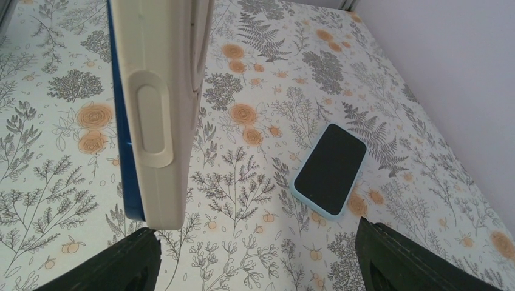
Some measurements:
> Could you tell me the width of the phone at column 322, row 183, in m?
0.073 m.
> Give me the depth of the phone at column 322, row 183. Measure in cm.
34.8 cm.
